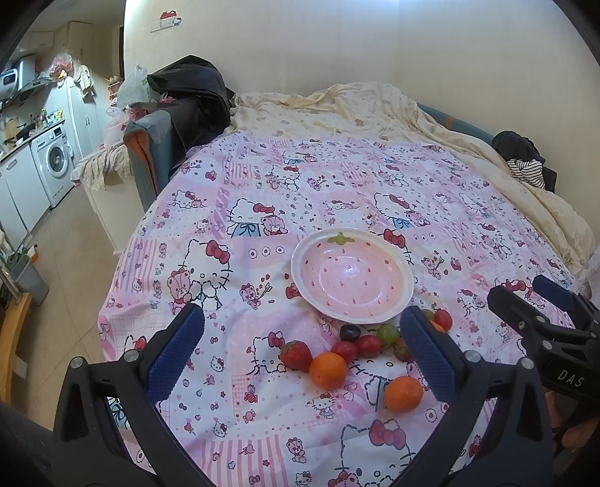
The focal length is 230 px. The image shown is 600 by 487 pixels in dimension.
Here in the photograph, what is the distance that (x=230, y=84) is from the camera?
4.132ft

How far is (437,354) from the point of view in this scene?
68mm

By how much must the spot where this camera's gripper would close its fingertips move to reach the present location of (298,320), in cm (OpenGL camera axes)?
(-0.4, -7.0, -15.9)

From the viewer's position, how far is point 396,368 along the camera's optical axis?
0.232m

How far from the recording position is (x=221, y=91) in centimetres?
103.3

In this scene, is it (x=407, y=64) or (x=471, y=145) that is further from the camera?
(x=407, y=64)

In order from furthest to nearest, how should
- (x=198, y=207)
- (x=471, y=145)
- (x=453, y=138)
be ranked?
(x=453, y=138), (x=471, y=145), (x=198, y=207)

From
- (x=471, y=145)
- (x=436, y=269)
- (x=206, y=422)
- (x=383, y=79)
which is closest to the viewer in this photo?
(x=206, y=422)

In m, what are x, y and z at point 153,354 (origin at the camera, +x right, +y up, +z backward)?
(-0.055, -0.042, -0.065)

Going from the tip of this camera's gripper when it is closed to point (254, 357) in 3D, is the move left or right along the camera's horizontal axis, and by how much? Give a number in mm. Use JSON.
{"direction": "left", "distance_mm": 54}

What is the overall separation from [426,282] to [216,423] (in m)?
0.369

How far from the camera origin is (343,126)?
1.102m

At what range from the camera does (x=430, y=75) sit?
3.583 ft

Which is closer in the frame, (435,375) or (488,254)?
(435,375)

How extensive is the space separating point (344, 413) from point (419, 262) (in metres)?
0.301

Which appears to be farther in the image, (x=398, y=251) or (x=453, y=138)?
(x=453, y=138)

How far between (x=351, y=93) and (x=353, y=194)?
114.8cm

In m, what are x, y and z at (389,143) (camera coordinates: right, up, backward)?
(0.398, 0.441, -0.934)

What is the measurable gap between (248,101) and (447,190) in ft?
4.202

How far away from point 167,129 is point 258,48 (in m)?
1.198

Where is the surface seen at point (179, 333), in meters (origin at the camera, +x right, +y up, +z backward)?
(-0.052, -0.039, -0.082)

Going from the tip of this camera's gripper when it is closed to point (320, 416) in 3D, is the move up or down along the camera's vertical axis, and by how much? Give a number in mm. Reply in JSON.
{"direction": "down", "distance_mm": 139}

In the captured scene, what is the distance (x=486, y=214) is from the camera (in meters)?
0.515

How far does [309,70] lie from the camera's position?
1318 millimetres

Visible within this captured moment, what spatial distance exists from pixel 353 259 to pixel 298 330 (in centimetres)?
17.5

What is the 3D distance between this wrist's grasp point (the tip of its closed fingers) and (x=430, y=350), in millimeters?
77

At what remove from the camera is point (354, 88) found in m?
1.295
